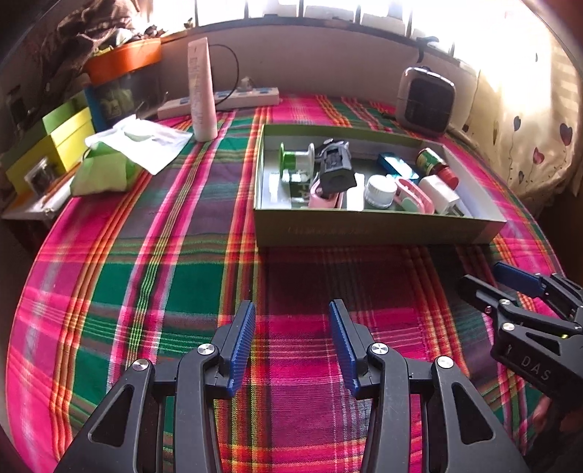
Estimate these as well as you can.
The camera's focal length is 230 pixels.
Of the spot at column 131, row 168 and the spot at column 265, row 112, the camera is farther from the spot at column 265, row 112.
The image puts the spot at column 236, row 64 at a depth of 18 inches.
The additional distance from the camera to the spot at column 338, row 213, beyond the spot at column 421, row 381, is 3 inches.
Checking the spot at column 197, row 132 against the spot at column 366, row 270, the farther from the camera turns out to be the spot at column 197, row 132.
